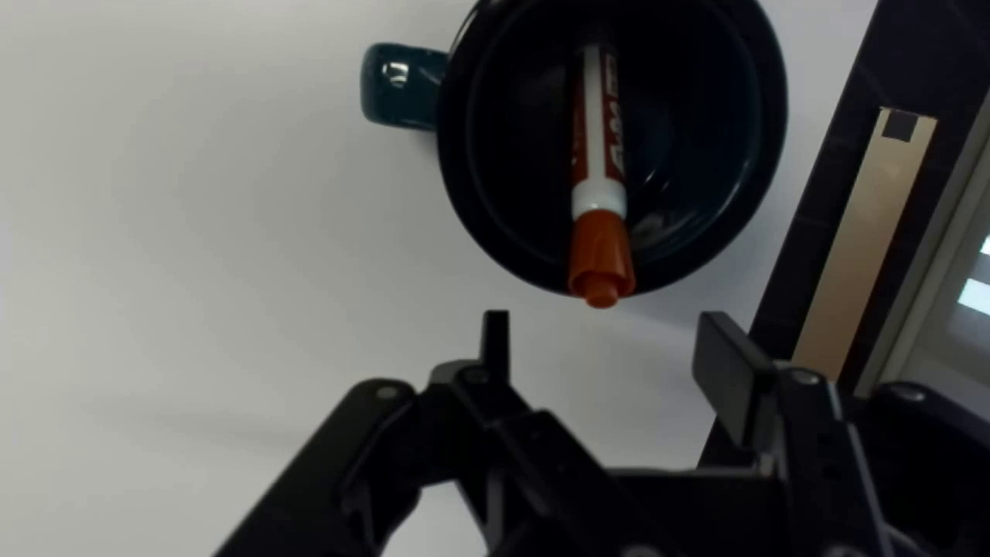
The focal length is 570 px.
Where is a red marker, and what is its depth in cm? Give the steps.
Pixel: (599, 281)
Edge pixels: (571, 174), (624, 174)
Size in the image = 624 - 571 = 53 px
Physical size ≈ 1.6 cm
Distance from the camera = focal length * physical size / size in the image = 570 * 1.6 / 53 = 17.2 cm
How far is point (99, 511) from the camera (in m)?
0.31
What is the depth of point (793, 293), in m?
1.11
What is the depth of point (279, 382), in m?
0.29
